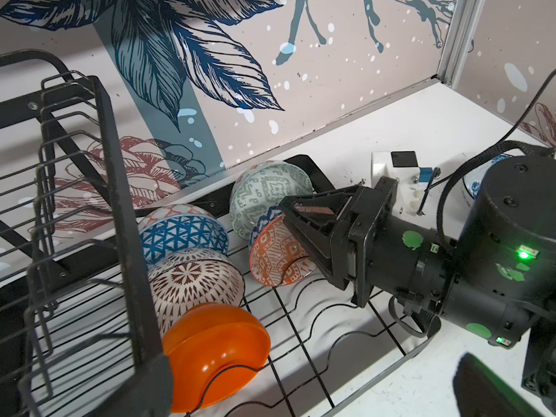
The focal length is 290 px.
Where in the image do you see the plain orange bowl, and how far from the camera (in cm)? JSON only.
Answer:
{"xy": [215, 351], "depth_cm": 30.1}

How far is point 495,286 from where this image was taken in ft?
0.50

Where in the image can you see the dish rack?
(109, 181)

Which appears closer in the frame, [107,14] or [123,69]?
[107,14]

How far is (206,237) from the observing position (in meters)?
0.35

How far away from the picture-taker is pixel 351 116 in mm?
602

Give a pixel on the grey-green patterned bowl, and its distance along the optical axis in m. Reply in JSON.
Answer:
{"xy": [266, 193], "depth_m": 0.436}

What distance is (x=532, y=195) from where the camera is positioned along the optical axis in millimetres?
130

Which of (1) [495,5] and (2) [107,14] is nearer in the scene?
(2) [107,14]

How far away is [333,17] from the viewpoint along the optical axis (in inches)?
19.09

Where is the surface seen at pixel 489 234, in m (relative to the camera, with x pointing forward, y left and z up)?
(0.138, -0.110, -0.012)

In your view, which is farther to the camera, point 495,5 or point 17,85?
point 495,5

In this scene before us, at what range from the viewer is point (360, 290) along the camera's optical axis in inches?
9.37

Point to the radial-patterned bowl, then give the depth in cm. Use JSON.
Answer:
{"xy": [195, 282], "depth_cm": 37.1}

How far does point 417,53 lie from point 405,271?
0.59 metres

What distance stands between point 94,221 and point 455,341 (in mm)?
564

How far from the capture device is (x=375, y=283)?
225 mm

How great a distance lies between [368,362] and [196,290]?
0.21 metres

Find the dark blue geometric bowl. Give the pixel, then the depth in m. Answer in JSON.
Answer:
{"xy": [184, 235], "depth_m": 0.337}

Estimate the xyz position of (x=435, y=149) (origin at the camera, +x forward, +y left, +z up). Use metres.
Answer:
(0.501, -0.291, 0.101)

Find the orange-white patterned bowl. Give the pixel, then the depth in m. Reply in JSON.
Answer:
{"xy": [278, 257], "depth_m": 0.364}

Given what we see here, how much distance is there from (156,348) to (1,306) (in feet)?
1.16

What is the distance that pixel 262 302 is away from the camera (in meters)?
0.36
